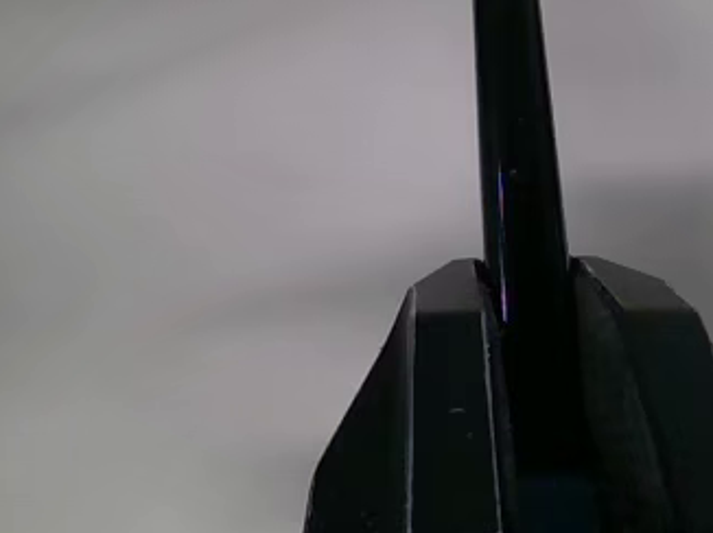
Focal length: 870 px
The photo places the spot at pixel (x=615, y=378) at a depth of 73 mm.
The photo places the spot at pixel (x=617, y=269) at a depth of 90 mm.
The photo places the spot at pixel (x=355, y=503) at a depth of 64 mm.
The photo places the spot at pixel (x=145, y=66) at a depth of 199 mm.
